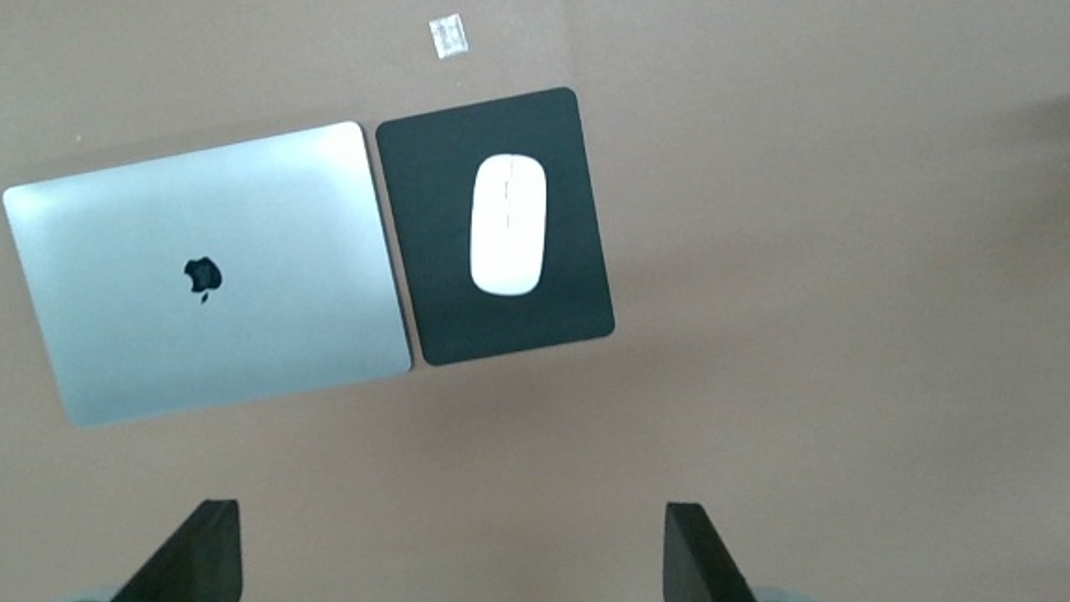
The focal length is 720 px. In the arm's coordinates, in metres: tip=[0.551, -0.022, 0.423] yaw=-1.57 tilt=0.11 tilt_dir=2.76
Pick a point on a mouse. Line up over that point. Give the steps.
Mouse: at (509, 222)
Where the gripper would land: (508, 224)
Gap right in the picture ≈ 0.001 m
Gap up in the picture ≈ 0.003 m
Picture right, in the arm's axes = (cos(yaw), sin(yaw)) = (cos(-1.57), sin(-1.57)) = (0.001, -1.000)
Picture up, in the arm's axes = (-sin(yaw), cos(yaw)) = (1.000, 0.001)
Move = gap right * picture right + gap up * picture up = 0.001 * (0.001, -1.000) + 0.003 * (1.000, 0.001) = (0.003, -0.001) m
New position = tip + move = (0.551, -0.022) + (0.003, -0.001) = (0.554, -0.023) m
Distance to move = sqrt(0.003^2 + (-0.001)^2) = 0.003 m
Lined up to begin with (within 0.02 m)? 0.003 < 0.02, so yes
